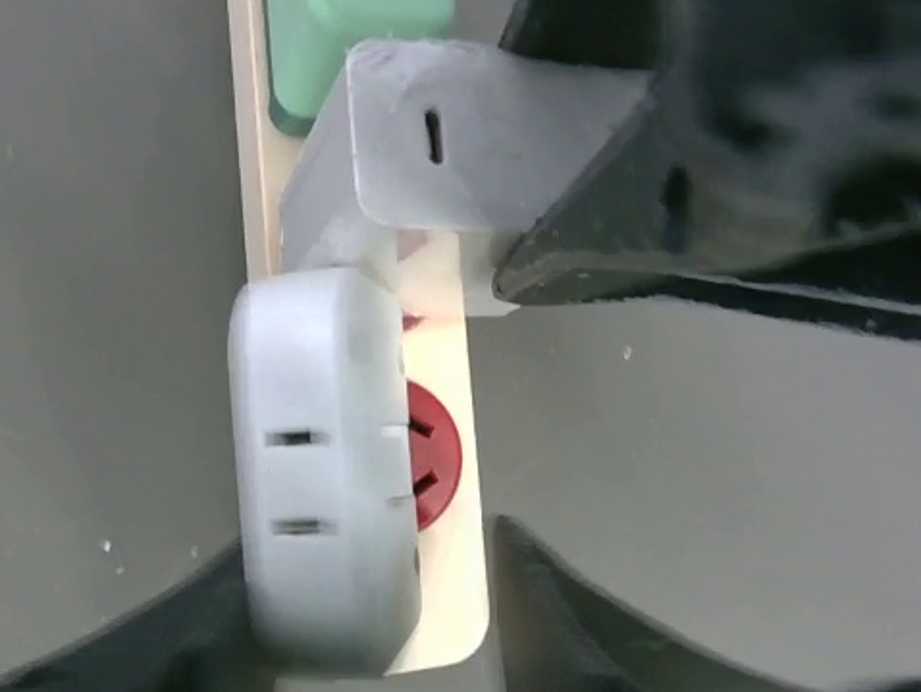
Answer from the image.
Question: Does forward motion of 10 centimeters put the gripper's fingertips on the far side of the point level with the green charger at x=357, y=4?
Answer: Yes

Question: Measured directly from the gripper's fingertips, is the red socket at x=432, y=459 more than 0.8 centimeters away?
Answer: Yes

Question: For reaching the red socket at x=432, y=459, does the green charger at x=357, y=4 go up or down in the picture?
Answer: Down

